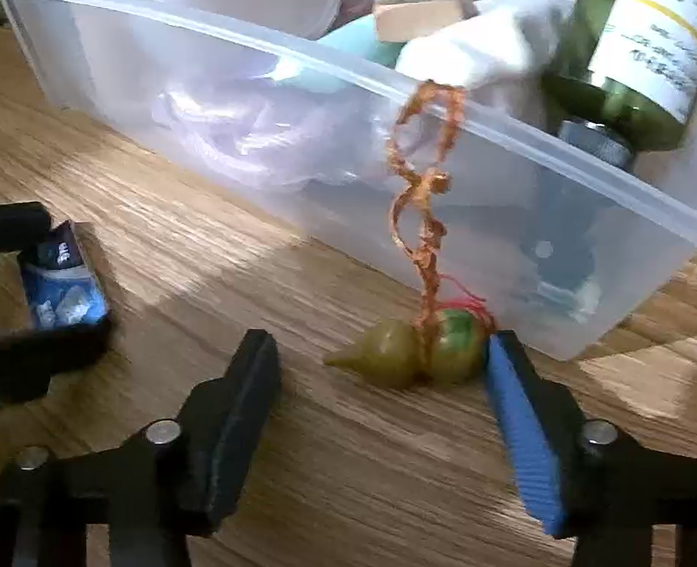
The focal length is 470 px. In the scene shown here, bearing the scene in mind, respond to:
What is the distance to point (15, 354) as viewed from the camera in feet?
0.318

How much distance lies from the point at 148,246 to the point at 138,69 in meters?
0.057

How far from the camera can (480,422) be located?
11.4 cm

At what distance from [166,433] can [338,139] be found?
0.224 ft

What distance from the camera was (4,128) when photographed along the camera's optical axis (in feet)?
0.592

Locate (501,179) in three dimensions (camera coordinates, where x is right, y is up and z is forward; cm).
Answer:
(2.6, 1.8, 7.6)

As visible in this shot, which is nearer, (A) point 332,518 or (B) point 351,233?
(A) point 332,518

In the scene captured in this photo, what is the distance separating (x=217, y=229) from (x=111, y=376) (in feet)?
0.191

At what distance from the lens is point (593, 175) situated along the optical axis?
0.063 metres

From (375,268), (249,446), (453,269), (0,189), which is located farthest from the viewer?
(0,189)

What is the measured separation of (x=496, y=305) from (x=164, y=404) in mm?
93

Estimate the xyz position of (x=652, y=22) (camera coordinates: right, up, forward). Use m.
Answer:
(0.065, 0.054, 0.072)

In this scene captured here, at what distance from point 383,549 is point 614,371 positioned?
0.080 metres

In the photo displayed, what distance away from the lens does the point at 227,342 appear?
0.419 ft

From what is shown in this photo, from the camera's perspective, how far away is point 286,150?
4.45 inches

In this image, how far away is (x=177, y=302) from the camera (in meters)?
0.134

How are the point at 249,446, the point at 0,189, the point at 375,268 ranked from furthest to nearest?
the point at 0,189 > the point at 375,268 > the point at 249,446

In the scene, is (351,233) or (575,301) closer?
(575,301)

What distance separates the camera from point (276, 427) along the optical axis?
116 mm

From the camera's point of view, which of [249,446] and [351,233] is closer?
[249,446]

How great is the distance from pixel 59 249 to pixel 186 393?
0.228 ft

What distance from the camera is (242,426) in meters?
0.087

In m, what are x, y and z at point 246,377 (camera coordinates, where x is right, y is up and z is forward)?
(-0.022, -0.020, 0.096)
